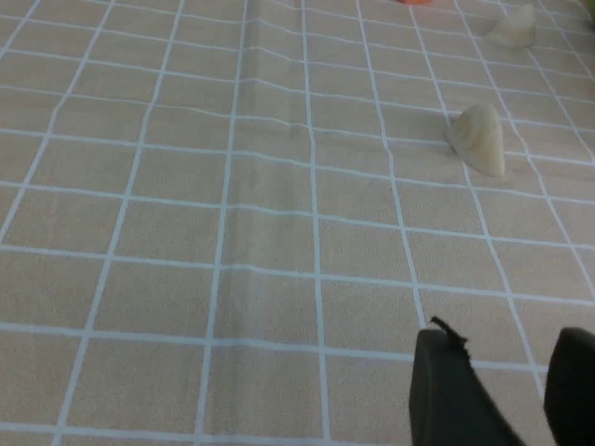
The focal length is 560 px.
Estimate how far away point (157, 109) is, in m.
0.336
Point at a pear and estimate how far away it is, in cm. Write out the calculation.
Position in the image: (475, 134)
Opposite edges: (449, 143), (502, 140)
Size in pixels = sqrt((502 - 449)**2 + (143 - 140)**2) = 53 px
Real size ~ 3.6 cm
Distance = focal length * real size / size in pixels = 560 * 3.6 / 53 = 38.0 cm
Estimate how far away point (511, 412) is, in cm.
23.4
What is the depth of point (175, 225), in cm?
27.5
